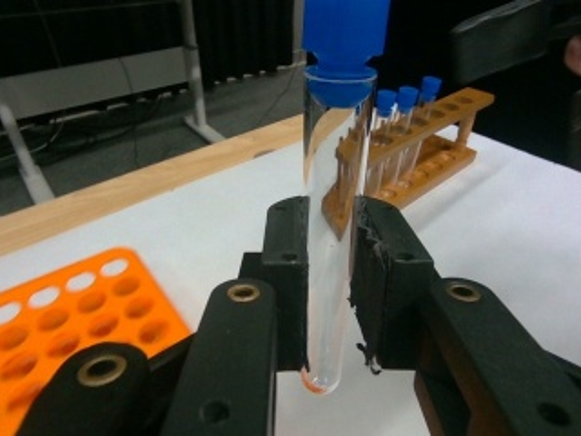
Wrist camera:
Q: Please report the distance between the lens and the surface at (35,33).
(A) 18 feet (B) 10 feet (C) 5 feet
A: C
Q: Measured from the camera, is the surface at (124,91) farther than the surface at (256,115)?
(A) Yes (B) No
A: B
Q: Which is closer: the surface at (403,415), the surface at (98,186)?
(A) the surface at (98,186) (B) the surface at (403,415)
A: B
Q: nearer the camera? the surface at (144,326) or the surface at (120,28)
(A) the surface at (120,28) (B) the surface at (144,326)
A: B
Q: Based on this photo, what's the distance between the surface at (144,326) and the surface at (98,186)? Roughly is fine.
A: 1 foot
